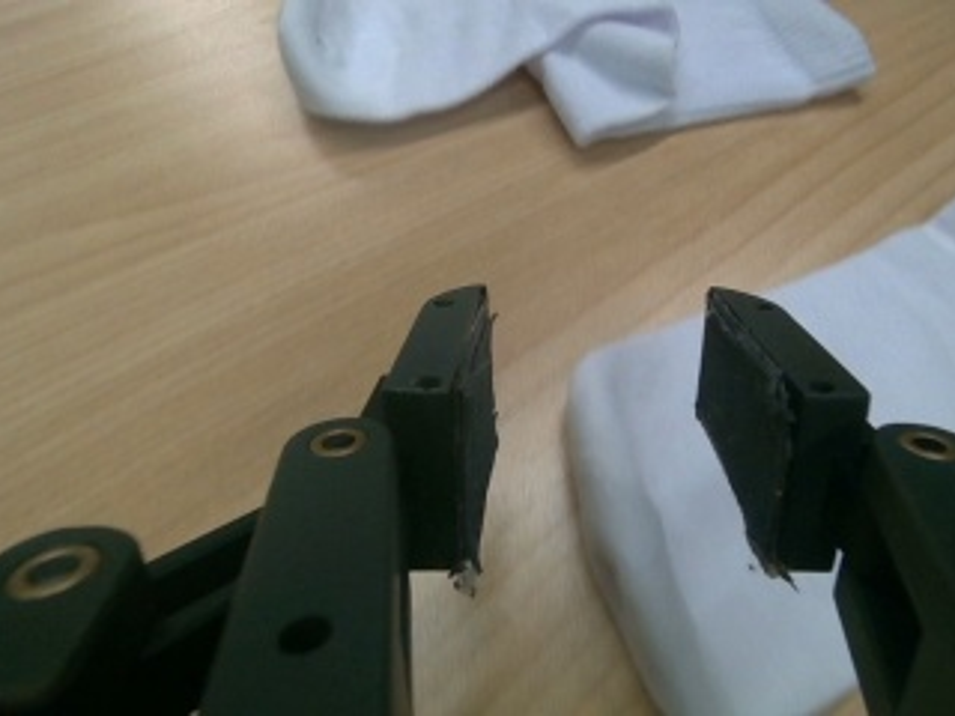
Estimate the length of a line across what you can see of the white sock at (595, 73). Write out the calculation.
True span: about 17.8 cm
Opposite edges: (290, 73), (869, 73)
Span in pixels = 869 - 290 = 579 px
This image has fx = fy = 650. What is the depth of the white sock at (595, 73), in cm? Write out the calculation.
Distance from the camera = focal length * true span / span in pixels = 650 * 17.8 / 579 = 20.0 cm
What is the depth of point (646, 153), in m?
0.195
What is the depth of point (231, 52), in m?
0.212
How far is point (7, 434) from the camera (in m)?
0.142
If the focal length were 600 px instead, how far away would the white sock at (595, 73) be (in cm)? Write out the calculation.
Distance from the camera = focal length * true span / span in pixels = 600 * 17.8 / 579 = 18.4 cm
